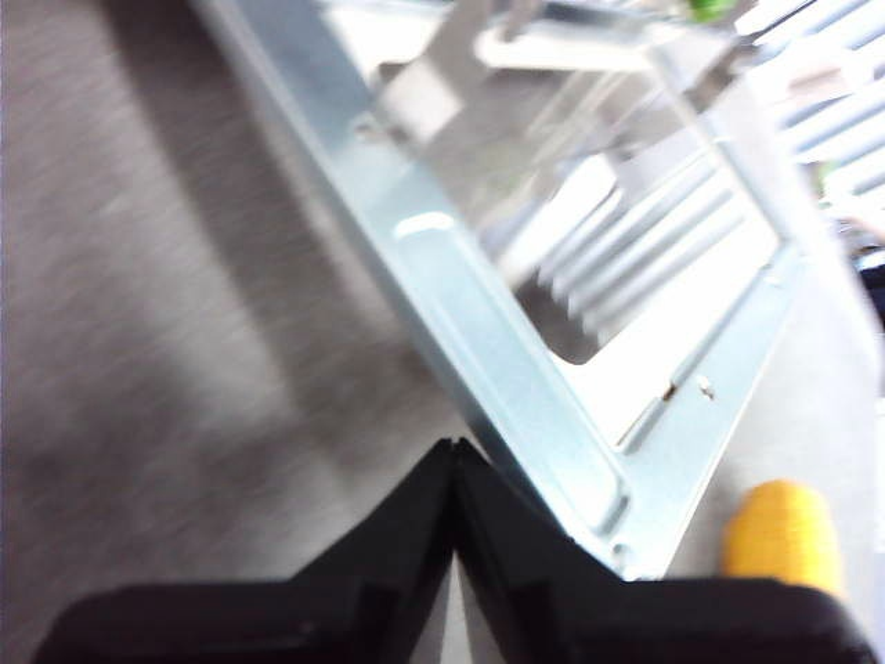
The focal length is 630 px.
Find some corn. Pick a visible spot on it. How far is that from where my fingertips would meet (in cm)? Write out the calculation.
Where the fingertips would meet: at (457, 483), depth ≈ 12.3 cm
Corn: at (781, 533), depth ≈ 26.6 cm
Ahead = object depth − fingertip depth = 26.6 − 12.3 = 14.3 cm
Right of the fingertips ≈ 13.8 cm
Down from the fingertips ≈ 5.5 cm
Total distance = √(ahead² + right² + down²) = √(14.3² + 13.8² + 5.5²) = 20.6 cm
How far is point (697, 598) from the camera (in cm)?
5.5
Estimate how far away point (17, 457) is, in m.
0.12
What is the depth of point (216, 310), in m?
0.16
